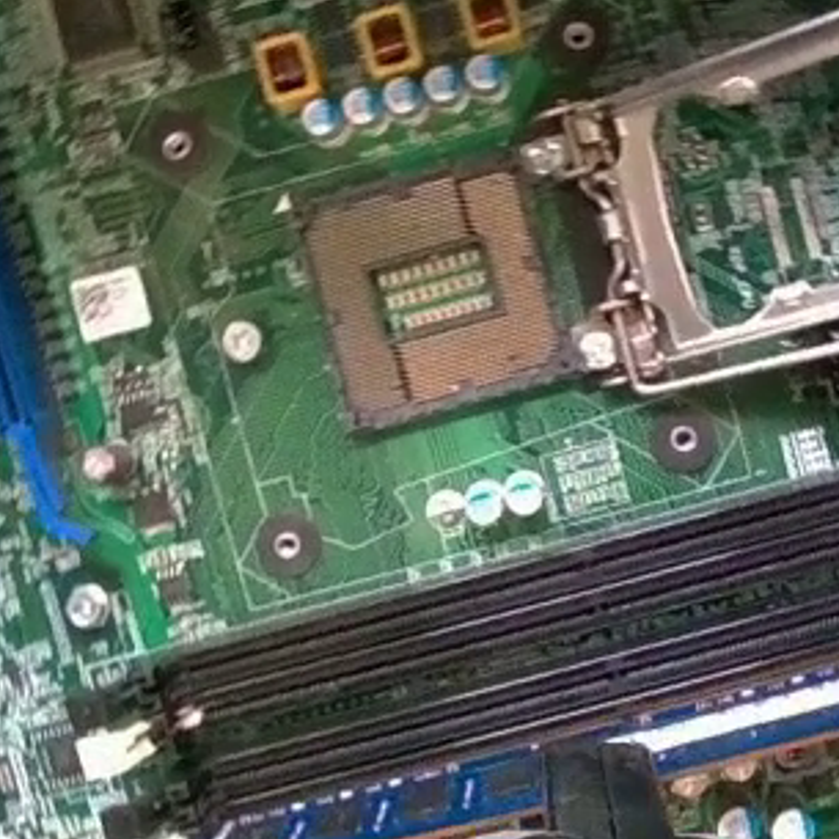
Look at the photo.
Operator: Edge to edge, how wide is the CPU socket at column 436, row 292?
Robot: 3.9 cm
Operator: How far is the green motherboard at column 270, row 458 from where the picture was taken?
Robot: 20.1 cm
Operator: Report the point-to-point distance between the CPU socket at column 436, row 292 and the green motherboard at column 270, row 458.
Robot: 4.3 cm
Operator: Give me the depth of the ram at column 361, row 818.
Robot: 18.0 cm
